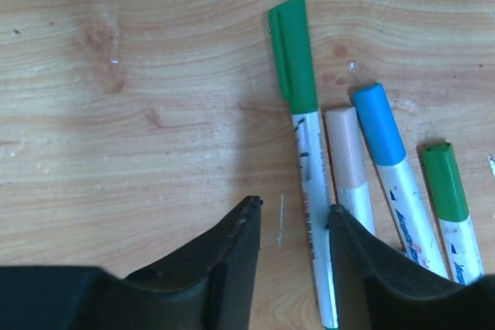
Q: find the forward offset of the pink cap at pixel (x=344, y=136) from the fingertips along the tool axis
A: 2.0 centimeters
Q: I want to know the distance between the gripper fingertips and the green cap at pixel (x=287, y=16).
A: 7.2 centimeters
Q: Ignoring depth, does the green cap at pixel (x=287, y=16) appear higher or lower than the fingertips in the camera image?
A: higher
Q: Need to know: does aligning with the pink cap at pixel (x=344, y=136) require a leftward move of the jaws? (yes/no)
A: no
